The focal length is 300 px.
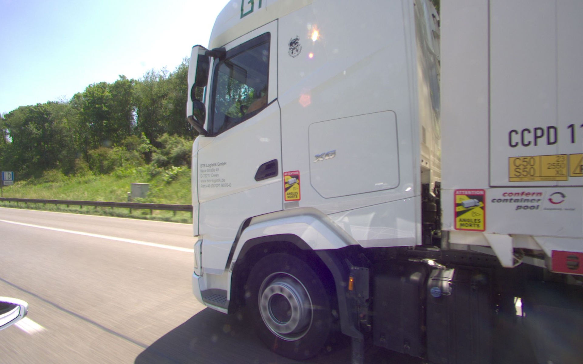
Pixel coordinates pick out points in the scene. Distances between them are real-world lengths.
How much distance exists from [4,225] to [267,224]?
1492 cm

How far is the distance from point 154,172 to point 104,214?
691cm

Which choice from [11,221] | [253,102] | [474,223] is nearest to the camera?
[474,223]

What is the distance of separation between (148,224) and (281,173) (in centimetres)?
1180

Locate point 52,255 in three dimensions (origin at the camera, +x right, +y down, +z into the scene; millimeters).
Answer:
(-5424, 1479, 6749)

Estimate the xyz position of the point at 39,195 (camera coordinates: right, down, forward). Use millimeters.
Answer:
(-21956, 673, 25884)

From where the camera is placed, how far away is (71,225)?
39.8ft

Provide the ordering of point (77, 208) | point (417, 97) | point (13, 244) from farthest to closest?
point (77, 208) → point (13, 244) → point (417, 97)

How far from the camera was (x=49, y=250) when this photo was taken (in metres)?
7.29

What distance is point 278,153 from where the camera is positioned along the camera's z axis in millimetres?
2692

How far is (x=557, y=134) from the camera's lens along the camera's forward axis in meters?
1.65

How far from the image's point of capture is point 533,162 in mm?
1693

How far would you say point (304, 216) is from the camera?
2.51 m

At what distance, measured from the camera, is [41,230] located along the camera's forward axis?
418 inches

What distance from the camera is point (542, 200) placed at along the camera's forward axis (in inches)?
65.8

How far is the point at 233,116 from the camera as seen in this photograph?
2.91 metres

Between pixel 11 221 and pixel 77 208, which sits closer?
pixel 11 221

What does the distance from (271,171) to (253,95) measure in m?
0.69

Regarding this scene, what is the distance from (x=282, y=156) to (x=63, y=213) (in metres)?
20.7

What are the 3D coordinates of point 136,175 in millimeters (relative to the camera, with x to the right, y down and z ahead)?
(-13351, -979, 25586)

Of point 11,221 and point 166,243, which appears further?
point 11,221

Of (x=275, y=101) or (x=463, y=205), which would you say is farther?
(x=275, y=101)

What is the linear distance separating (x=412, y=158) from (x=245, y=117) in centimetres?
161
